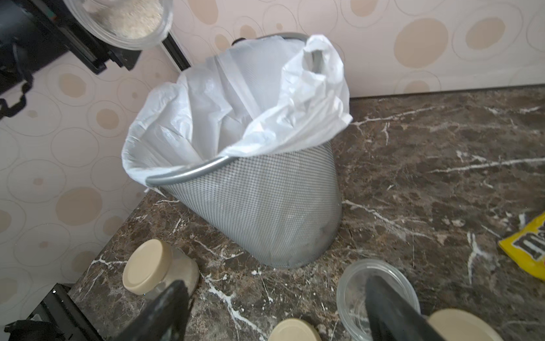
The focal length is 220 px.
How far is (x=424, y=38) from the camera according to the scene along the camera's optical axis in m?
0.475

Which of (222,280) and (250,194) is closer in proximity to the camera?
(250,194)

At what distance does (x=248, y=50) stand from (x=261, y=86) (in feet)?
0.187

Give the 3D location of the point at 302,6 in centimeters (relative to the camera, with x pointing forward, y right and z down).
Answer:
(53.8, 7.6, -38.4)

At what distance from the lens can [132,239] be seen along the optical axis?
0.617 meters

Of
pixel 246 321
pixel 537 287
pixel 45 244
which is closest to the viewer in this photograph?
pixel 537 287

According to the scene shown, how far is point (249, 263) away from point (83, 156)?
1.914 ft

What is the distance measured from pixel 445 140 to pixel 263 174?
409mm

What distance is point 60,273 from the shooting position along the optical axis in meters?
0.632

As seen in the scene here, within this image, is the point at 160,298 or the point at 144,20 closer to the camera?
the point at 160,298

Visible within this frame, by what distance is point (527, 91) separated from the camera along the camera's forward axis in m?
0.415

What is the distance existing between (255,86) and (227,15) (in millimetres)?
405

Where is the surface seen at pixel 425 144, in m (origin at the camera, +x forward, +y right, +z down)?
(0.435, 0.310, -0.048)

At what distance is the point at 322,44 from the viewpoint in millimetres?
206

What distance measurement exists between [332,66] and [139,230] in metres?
0.652

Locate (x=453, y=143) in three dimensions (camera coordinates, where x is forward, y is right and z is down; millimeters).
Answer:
(413, 350, -50)

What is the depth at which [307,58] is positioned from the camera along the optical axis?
0.205m

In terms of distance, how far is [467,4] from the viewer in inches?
15.97

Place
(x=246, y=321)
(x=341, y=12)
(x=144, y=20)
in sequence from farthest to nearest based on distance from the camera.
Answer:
(x=341, y=12)
(x=246, y=321)
(x=144, y=20)

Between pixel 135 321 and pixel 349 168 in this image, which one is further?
pixel 349 168

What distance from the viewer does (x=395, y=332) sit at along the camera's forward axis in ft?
0.241

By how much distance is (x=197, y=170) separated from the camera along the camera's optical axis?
0.599ft

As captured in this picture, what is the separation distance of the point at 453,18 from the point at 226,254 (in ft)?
2.130
